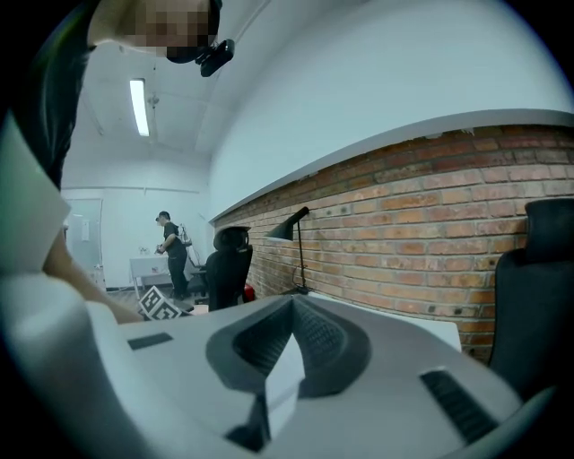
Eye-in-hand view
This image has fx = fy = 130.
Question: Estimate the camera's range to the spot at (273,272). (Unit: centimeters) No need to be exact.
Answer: 109 centimeters

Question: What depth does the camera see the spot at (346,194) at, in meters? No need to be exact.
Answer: 0.62 meters

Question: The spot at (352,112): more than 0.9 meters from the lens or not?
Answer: no

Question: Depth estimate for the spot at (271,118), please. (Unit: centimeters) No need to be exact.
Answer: 87 centimeters

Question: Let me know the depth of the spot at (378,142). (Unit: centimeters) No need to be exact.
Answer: 41 centimeters

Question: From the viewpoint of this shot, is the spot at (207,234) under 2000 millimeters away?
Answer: no

